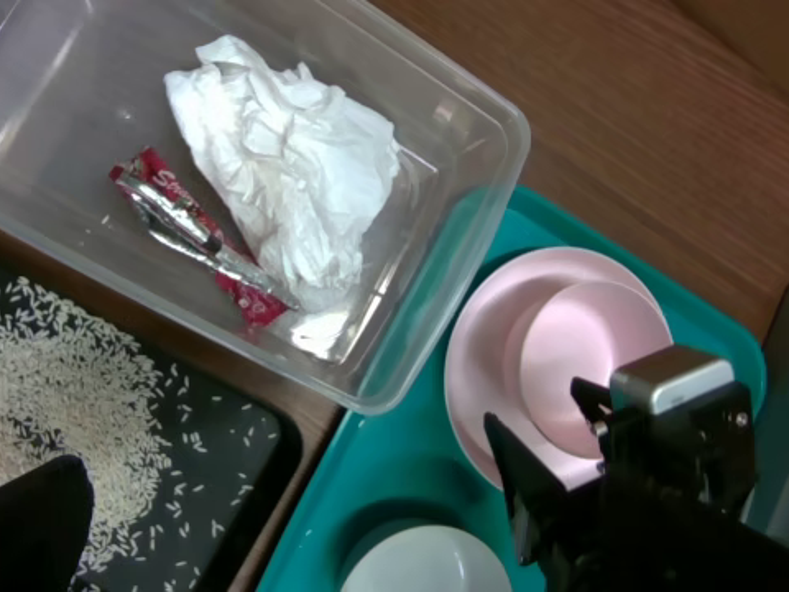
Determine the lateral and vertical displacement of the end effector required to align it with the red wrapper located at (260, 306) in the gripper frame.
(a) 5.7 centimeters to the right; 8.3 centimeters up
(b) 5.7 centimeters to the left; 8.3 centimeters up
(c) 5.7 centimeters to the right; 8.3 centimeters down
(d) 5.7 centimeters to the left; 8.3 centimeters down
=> d
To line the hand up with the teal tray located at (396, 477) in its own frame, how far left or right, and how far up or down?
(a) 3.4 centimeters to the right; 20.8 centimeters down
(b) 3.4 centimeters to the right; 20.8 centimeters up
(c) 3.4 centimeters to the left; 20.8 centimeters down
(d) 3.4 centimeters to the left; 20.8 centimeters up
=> a
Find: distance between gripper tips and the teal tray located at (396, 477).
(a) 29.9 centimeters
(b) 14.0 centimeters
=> a
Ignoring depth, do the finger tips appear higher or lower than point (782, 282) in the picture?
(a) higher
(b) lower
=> b
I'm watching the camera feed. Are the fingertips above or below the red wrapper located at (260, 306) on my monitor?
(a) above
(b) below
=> b
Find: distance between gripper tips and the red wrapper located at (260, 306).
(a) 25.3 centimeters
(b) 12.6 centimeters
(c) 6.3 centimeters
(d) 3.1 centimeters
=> a
